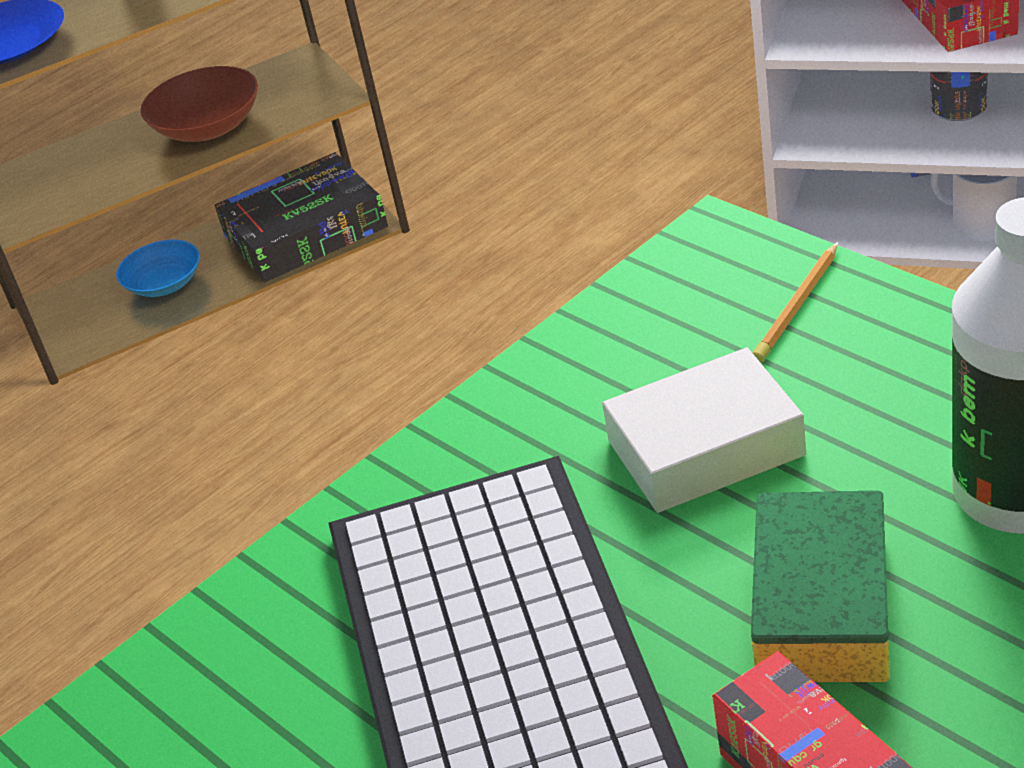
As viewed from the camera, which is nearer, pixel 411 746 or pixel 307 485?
pixel 411 746

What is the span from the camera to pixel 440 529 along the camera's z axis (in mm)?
914

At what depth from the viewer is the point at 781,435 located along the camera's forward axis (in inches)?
36.25

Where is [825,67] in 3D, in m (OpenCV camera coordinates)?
(0.397, -0.401, 2.213)

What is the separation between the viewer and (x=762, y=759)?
2.477ft

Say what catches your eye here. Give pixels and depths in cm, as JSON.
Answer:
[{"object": "pencil", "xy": [794, 304], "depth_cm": 102.4}]

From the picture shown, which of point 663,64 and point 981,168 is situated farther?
point 663,64

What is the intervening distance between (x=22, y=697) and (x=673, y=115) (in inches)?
53.37

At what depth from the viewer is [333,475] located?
223.8 centimetres

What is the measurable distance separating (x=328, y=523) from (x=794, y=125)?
5.192 ft

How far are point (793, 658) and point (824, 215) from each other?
173.2 cm

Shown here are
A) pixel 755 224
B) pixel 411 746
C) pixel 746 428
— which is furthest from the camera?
pixel 755 224

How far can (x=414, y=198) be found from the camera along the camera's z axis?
270.0cm

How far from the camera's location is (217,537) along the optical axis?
85.97 inches

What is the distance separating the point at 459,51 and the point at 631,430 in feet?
7.189

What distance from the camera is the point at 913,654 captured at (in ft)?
2.699

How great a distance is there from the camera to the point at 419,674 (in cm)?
84.4

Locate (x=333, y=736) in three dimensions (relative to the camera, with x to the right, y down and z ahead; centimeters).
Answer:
(-8.6, 17.0, 84.1)
